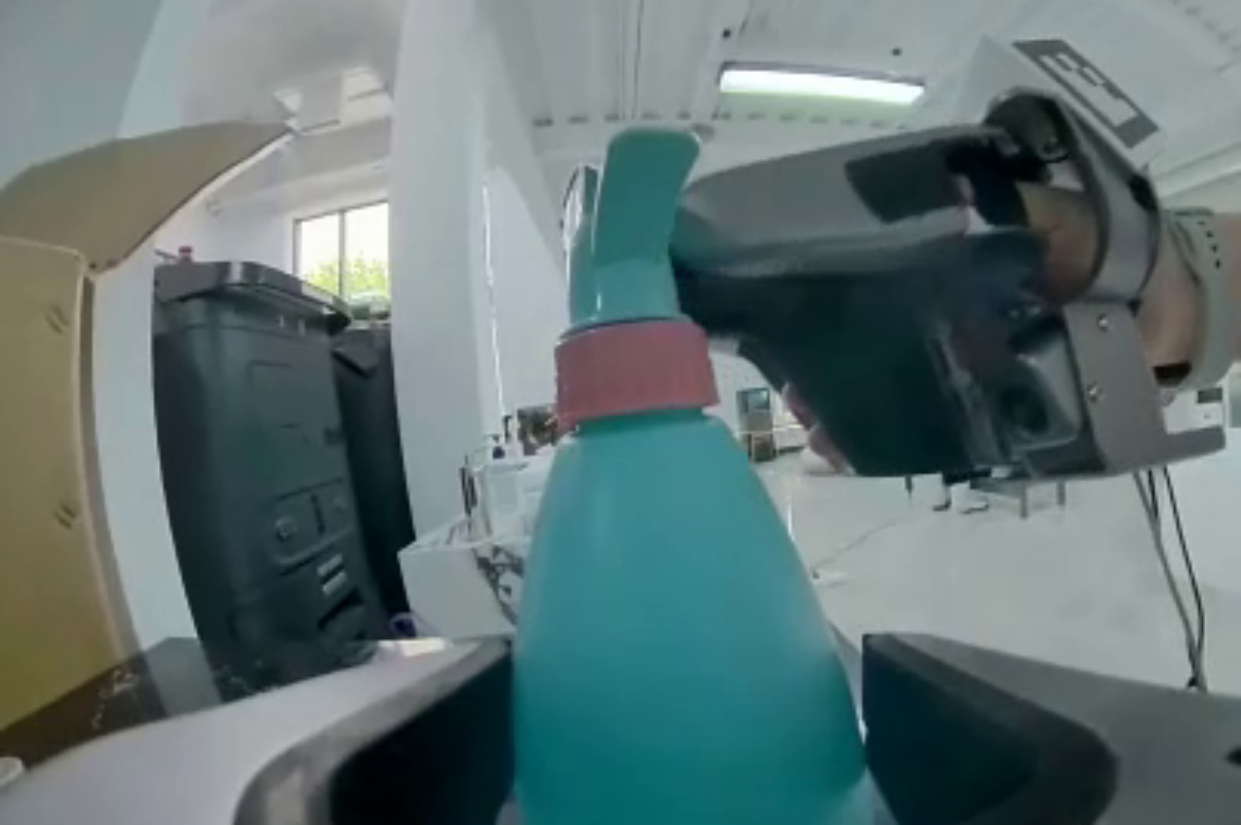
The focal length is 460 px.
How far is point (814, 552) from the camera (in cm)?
273.6
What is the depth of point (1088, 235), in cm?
10.3
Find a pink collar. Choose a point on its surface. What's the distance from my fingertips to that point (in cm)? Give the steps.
Where the fingertips would meet: pixel (713, 631), depth ≈ 11.0 cm
Pink collar: pixel (629, 377), depth ≈ 10.3 cm
Forward = object depth - fingertip depth = 10.3 - 11.0 = -0.7 cm
Right of the fingertips ≈ -1.9 cm
Down from the fingertips ≈ -6.2 cm
Total distance = √(forward² + right² + down²) = √((-0.7)² + (-1.9)² + (-6.2)²) = 6.5 cm
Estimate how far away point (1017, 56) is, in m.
0.11
